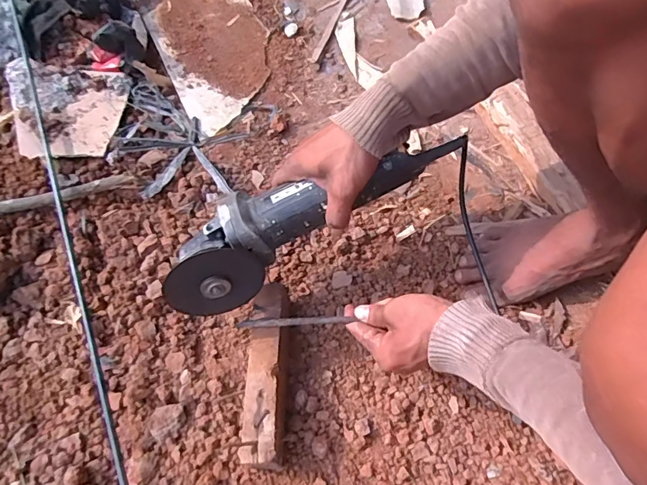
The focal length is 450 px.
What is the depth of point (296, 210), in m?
0.433
